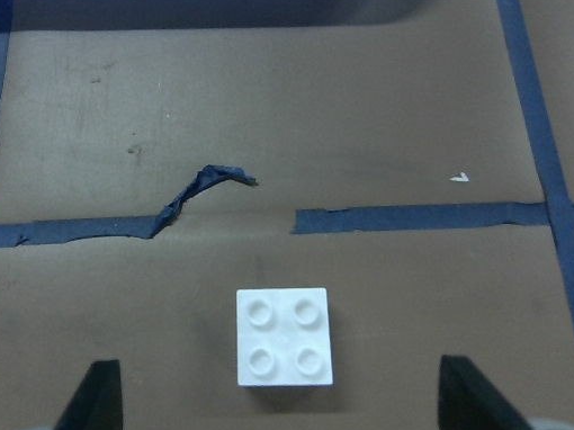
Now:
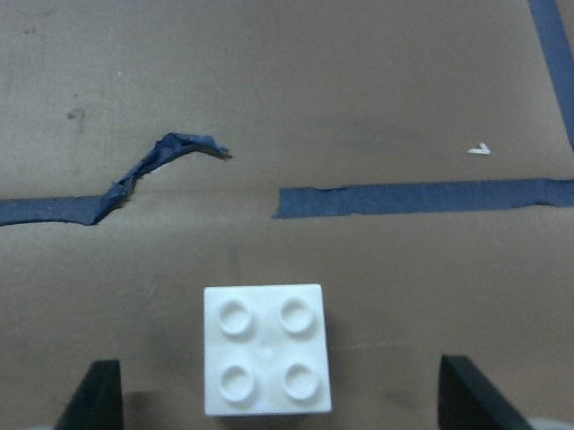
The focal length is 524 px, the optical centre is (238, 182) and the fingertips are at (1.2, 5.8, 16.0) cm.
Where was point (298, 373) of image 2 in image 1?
[307, 355]
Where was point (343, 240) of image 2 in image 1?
[347, 252]
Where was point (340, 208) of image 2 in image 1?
[344, 226]
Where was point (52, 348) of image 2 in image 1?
[120, 334]
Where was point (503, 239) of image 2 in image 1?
[477, 252]
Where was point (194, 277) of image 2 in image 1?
[228, 280]
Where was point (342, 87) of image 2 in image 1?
[348, 125]
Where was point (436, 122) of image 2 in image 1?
[424, 154]
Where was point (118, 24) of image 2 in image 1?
[166, 74]
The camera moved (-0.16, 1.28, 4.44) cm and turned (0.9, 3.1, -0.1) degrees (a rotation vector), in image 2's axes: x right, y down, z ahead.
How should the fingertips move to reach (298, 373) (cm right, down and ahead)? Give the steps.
In image 1: (307, 355)
Lens distortion: small
With the camera's turn undone = (307, 355) rotated by (-0.9, -3.1, 0.1) degrees = (278, 363)
Disparity in x = 278 − 298 = -20 px
Pixels from centre = 278 − 238 = 40 px
Depth = (focal length × move right − pixels from centre × move ahead) ÷ disparity = (524 × (-0.16) − 40 × 4.44) ÷ (-20) = (-83.84 − 177.6) ÷ (-20) = -261.44 ÷ (-20) = 13.1 cm
Right of the camera = (x − centre x) × depth ÷ focal length = (298 − 238) × 13.1 ÷ 524 = 1.5 cm
Down from the camera = (y − centre y) × depth ÷ focal length = (373 − 182) × 13.1 ÷ 524 = 4.8 cm
From the fingertips = (right, down, depth) − fingertips = (1.5, 4.8, 13.1) − (1.2, 5.8, 16.0) = (0.3, -1.0, -2.9) cm
Is that point where the fingertips would close? maybe
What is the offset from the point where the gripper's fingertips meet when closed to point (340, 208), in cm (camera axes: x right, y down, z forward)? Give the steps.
In image 1: (344, 226)
Lens distortion: small
With the camera's turn undone = (344, 226) rotated by (-0.9, -3.1, 0.1) degrees = (315, 234)
Disparity in y = 234 − 208 = 26 px
Pixels from centre = 234 − 182 = 52 px
Depth = (focal length × move down − pixels from centre × move ahead) ÷ disparity = (524 × 1.28 − 52 × 4.44) ÷ 26 = (670.72 − 230.88) ÷ 26 = 439.84 ÷ 26 = 16.9 cm
Right of the camera = (x − centre x) × depth ÷ focal length = (340 − 238) × 16.9 ÷ 524 = 3.3 cm
Down from the camera = (y − centre y) × depth ÷ focal length = (208 − 182) × 16.9 ÷ 524 = 0.8 cm
From the fingertips = (right, down, depth) − fingertips = (3.3, 0.8, 16.9) − (1.2, 5.8, 16.0) = (2.1, -5.0, 0.9) cm
Is that point where the fingertips would close? no
